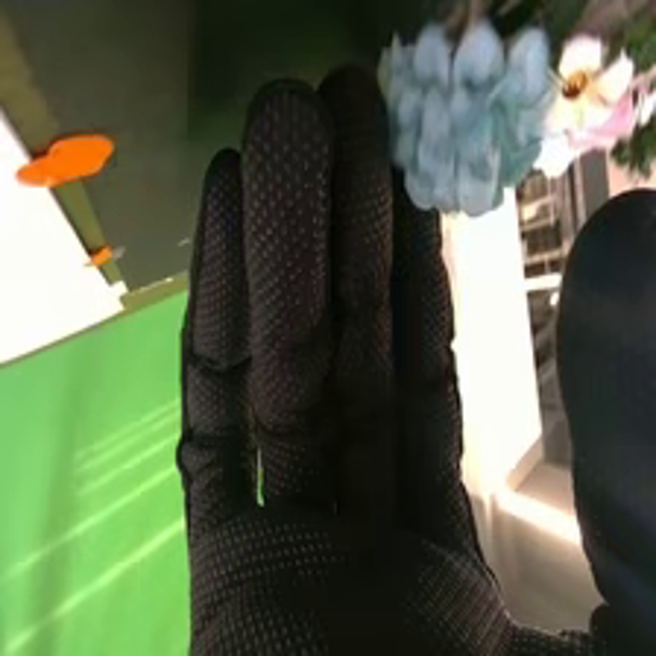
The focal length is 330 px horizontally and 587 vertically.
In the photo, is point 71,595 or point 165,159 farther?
point 71,595

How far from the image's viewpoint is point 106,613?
3.400ft

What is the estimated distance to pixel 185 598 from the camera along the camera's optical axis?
1.166m

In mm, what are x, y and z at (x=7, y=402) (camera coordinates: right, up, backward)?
(-923, -123, -936)

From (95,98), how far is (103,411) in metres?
1.184

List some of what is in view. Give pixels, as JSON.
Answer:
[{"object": "blue flower", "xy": [470, 124]}]

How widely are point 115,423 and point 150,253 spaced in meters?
1.065

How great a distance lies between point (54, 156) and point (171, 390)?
3.845 feet

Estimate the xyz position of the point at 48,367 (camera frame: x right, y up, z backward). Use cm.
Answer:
(-84.1, -7.0, -97.5)

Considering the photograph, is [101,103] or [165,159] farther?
[165,159]

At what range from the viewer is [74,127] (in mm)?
75

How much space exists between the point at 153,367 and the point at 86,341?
0.193 meters

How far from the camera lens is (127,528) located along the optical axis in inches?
41.92

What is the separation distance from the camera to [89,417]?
3.337 feet

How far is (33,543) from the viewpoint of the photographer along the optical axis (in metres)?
0.957

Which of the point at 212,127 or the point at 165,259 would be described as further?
the point at 165,259

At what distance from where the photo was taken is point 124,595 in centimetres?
106.1

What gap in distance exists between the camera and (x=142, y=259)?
7.35 inches
